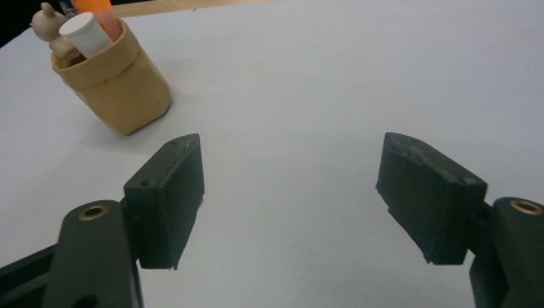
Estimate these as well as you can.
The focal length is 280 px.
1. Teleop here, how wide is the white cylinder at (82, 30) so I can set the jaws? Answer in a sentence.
A gripper closing on the white cylinder at (82, 30) needs an opening of about 2.3 centimeters.
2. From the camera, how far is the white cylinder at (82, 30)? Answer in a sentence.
From the viewpoint of this photo, the white cylinder at (82, 30) is 19.5 centimeters away.
